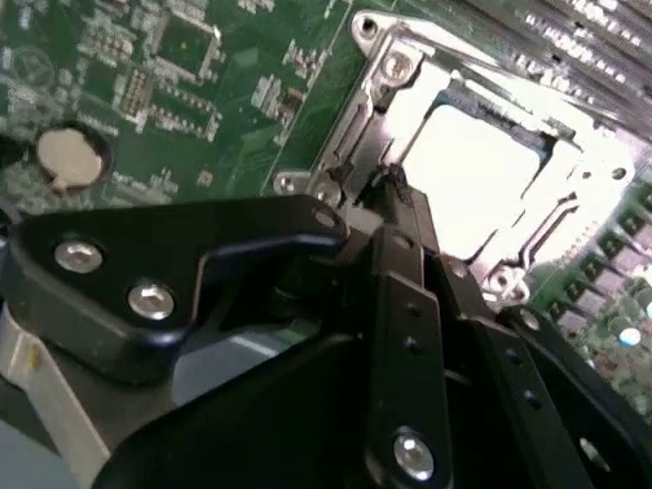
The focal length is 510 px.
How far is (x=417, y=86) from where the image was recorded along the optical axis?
0.148m

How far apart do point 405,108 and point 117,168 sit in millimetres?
98

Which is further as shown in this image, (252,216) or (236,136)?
(236,136)

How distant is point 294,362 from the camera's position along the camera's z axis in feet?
0.267

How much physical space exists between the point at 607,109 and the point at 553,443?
0.385 feet

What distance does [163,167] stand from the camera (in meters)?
0.175

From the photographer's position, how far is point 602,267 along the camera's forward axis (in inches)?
6.94

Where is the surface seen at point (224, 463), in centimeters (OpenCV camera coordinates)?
(-1.2, 2.6, 6.2)

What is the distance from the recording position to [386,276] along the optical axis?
0.336 ft

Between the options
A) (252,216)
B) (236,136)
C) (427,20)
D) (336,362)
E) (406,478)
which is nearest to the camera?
(406,478)

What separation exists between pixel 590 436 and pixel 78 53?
170mm

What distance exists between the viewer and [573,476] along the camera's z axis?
71mm

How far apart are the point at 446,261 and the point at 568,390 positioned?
1.59 inches

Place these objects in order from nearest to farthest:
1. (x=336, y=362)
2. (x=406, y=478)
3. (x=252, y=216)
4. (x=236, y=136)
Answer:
1. (x=406, y=478)
2. (x=336, y=362)
3. (x=252, y=216)
4. (x=236, y=136)

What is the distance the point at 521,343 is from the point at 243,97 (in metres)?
0.110

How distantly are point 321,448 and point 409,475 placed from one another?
0.013 m

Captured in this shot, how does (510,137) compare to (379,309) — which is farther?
(510,137)

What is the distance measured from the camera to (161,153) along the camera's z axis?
17.2cm

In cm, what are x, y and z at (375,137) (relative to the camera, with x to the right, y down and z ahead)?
(1.5, -3.3, 15.7)

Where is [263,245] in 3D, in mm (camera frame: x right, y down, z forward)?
(-12, 0, 100)

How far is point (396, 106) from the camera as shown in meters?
0.151

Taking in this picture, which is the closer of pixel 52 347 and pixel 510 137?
pixel 52 347

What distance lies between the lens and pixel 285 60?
0.506 feet
